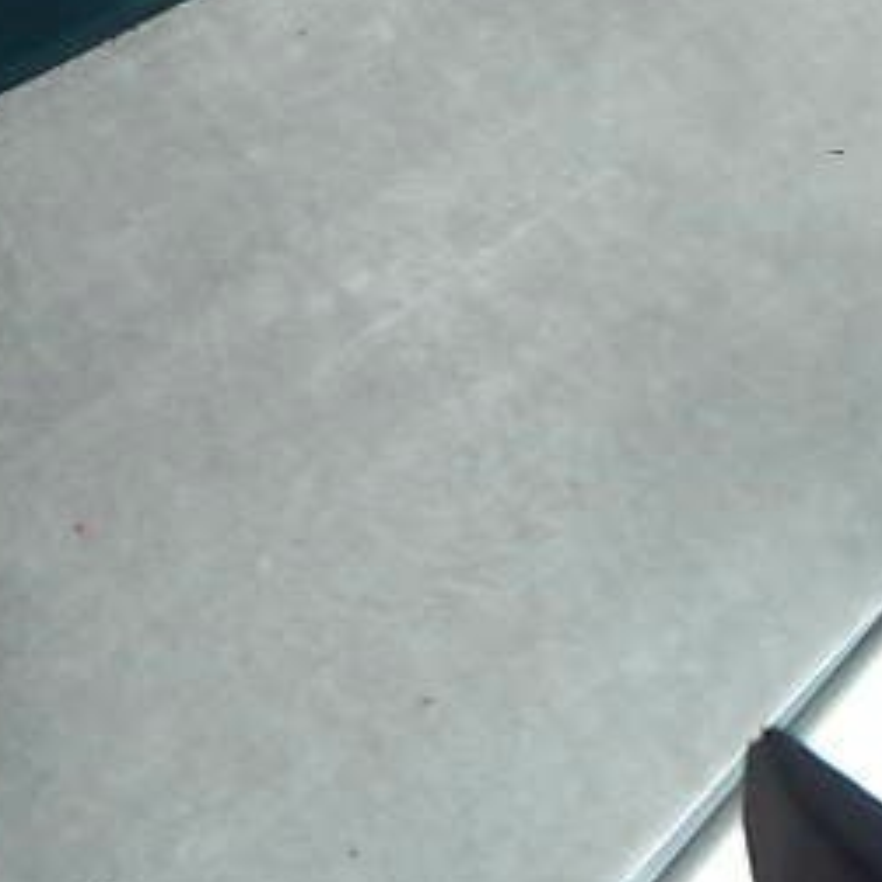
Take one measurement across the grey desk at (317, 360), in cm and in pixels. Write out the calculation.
Physical span ≈ 24.9 cm
Edge pixels: (44, 78), (718, 775)
Span in pixels = √((718 − 44)² + (775 − 78)²) = 970 px
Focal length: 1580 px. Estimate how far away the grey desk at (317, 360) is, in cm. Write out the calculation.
Distance = focal length × physical span / span in pixels = 1580 × 24.9 / 970 = 40.6 cm
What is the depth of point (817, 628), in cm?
43.3
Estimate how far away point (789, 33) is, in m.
0.520
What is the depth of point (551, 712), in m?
0.394
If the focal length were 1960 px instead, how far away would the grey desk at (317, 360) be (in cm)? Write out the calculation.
Distance = focal length × physical span / span in pixels = 1960 × 24.9 / 970 = 50.3 cm
